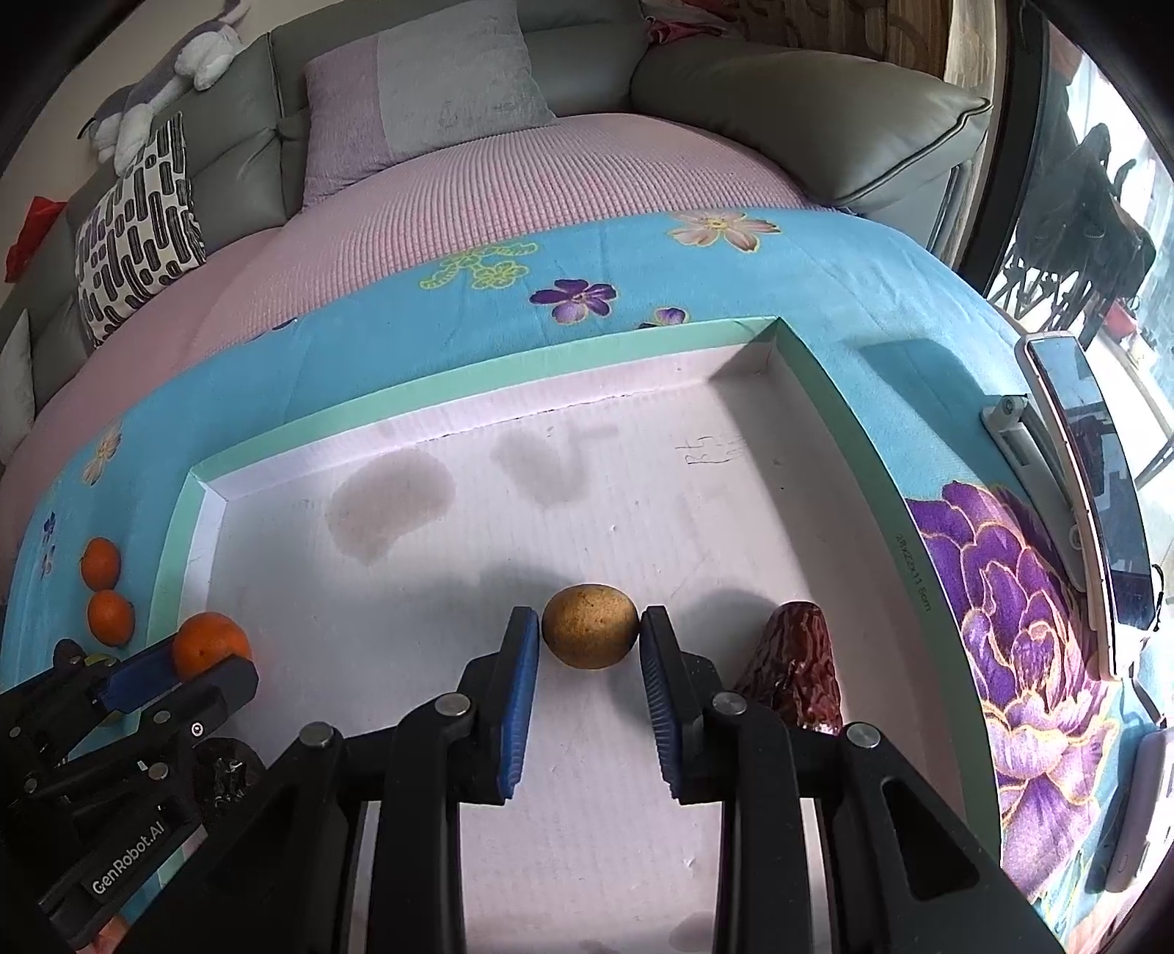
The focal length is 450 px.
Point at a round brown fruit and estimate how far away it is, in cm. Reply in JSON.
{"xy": [588, 621], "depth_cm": 11.3}
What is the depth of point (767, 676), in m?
0.105
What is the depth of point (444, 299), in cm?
24.8
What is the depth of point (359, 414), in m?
0.168
